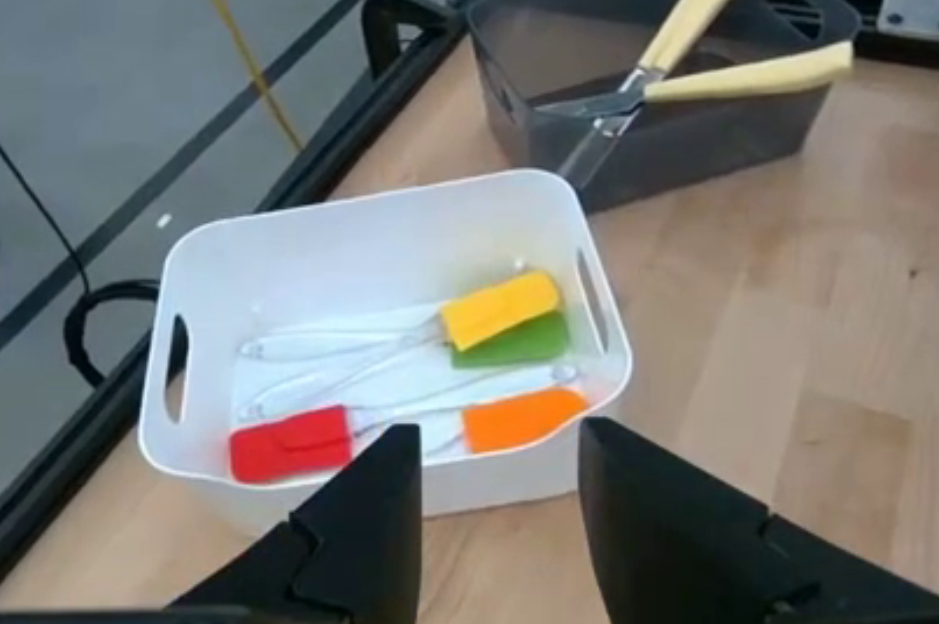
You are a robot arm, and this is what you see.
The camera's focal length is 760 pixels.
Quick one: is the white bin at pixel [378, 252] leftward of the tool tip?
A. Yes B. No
A
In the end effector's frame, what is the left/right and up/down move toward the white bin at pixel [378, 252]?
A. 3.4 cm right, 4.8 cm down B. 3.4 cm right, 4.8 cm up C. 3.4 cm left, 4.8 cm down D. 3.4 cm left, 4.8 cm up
C
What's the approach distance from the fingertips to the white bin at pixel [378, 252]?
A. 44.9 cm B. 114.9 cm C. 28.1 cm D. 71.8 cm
C
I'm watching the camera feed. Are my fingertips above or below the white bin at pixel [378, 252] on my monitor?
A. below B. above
A
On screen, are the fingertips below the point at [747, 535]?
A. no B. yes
A
